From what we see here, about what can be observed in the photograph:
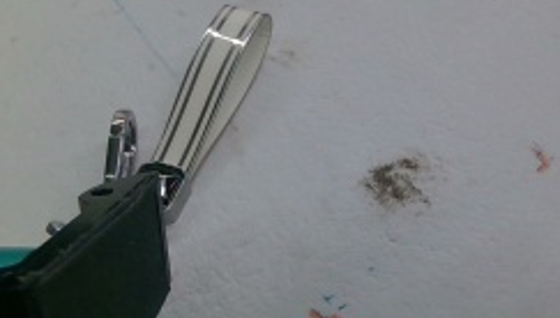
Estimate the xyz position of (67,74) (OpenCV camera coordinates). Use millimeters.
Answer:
(-82, -33, 205)

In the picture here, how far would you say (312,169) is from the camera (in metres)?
0.17

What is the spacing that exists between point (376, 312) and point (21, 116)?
0.14 meters

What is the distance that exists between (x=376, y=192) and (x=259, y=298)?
53mm

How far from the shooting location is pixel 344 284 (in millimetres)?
150

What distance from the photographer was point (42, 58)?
212mm

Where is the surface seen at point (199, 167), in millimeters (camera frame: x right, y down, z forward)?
(-27, 3, 174)

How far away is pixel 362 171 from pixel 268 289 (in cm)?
5.3

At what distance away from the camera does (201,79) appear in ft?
0.58

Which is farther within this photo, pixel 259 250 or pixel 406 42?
pixel 406 42

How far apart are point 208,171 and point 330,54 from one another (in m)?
0.07

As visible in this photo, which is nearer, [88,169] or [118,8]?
[88,169]

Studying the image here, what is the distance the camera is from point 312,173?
174 mm

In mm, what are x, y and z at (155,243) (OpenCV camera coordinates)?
(-23, 16, 97)

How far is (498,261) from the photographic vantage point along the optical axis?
0.15 metres

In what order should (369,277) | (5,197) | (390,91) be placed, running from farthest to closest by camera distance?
(390,91)
(5,197)
(369,277)

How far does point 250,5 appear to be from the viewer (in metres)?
0.23

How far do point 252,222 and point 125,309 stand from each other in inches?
3.25

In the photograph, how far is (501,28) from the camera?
0.21m

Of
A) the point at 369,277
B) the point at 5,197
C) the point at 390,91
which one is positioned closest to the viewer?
the point at 369,277

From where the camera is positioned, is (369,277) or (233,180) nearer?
(369,277)

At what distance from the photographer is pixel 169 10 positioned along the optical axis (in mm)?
227

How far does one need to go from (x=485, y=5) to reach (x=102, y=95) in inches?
6.70
